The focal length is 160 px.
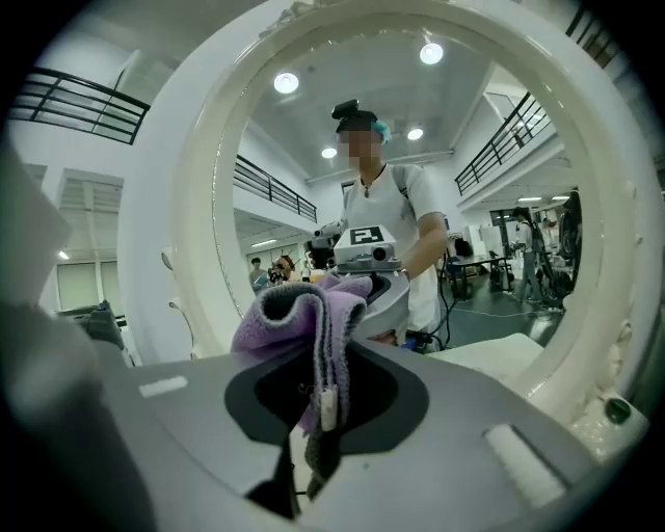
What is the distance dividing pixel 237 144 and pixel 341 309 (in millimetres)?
261

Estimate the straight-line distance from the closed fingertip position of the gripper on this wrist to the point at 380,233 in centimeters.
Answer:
20.2

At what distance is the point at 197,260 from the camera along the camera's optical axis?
0.439ft

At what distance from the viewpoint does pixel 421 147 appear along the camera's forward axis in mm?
4467

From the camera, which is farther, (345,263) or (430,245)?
(430,245)

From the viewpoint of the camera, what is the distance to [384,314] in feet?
0.419

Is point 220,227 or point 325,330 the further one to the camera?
point 220,227

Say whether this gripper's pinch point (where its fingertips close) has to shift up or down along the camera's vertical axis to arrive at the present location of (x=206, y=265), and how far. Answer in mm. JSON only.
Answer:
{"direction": "up", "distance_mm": 49}

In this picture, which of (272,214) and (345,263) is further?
(272,214)

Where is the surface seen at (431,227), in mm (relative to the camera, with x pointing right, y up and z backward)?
(310, 107, -437)

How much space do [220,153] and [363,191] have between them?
0.532 metres

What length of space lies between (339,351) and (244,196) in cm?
361.0

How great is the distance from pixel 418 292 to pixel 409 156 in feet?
21.377

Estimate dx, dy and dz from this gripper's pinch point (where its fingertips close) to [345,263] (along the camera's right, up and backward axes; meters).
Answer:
(0.027, 0.050, -0.136)

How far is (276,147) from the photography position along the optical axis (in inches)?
154.41

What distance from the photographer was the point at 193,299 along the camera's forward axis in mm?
127

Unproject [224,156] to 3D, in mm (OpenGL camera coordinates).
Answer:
(-146, 143, -165)

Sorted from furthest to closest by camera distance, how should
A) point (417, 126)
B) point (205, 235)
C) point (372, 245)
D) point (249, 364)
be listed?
point (417, 126), point (372, 245), point (205, 235), point (249, 364)

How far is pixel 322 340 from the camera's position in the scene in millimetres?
82

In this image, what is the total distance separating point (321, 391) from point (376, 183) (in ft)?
2.119

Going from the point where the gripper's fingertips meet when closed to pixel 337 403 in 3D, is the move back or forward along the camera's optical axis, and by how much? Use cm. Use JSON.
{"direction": "back", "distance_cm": 3.5}

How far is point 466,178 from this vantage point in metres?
4.009

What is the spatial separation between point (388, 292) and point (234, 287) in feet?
0.547

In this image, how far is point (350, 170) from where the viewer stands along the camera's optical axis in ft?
18.920

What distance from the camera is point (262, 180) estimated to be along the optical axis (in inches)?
137.13

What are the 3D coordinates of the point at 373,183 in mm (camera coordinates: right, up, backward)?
(162, 307, -571)

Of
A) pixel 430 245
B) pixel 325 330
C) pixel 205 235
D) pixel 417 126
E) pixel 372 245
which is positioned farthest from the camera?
pixel 417 126
